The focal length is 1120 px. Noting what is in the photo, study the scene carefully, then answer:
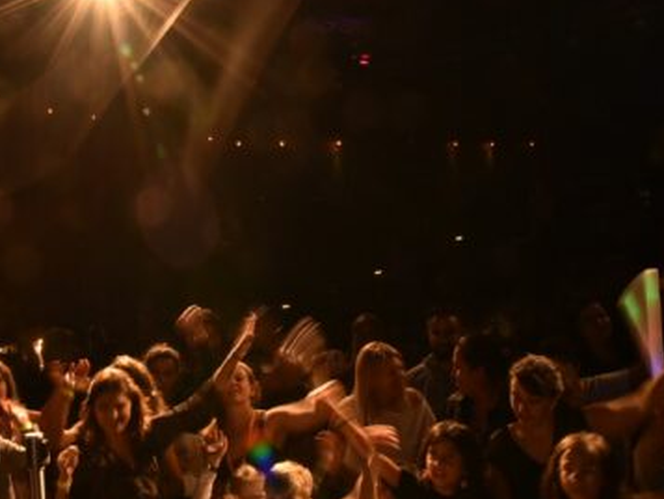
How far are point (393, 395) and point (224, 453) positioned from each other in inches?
34.6

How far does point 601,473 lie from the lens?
14.4 feet

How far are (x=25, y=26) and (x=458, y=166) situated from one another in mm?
7934

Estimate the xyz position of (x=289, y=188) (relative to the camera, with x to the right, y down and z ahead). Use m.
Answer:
(-0.62, -0.88, 16.33)

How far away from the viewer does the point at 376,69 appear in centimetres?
1621

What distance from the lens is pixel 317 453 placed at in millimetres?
5310

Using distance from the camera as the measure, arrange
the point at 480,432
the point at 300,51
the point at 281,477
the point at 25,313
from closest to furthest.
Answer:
the point at 281,477 → the point at 480,432 → the point at 25,313 → the point at 300,51

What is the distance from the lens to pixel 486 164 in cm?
1669

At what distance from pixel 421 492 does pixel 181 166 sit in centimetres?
1192

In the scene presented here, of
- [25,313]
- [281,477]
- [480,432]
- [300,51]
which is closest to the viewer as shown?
[281,477]

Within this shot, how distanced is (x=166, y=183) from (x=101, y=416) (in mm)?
11077

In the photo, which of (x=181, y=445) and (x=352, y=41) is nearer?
(x=181, y=445)

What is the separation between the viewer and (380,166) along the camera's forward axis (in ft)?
55.0

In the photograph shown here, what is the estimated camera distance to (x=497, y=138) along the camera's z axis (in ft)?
54.6

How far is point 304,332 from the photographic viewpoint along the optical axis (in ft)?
16.4

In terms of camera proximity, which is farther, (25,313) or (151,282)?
(151,282)

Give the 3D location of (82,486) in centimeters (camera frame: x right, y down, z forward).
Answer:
(-116, 111, 518)

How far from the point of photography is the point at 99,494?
5.11 m

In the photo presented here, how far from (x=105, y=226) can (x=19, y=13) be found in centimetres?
503

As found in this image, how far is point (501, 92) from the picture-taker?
16.4 metres

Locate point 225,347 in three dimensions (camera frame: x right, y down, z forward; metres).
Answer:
(-0.71, 0.66, 7.52)

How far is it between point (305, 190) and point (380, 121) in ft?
4.89

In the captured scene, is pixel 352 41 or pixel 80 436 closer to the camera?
pixel 80 436
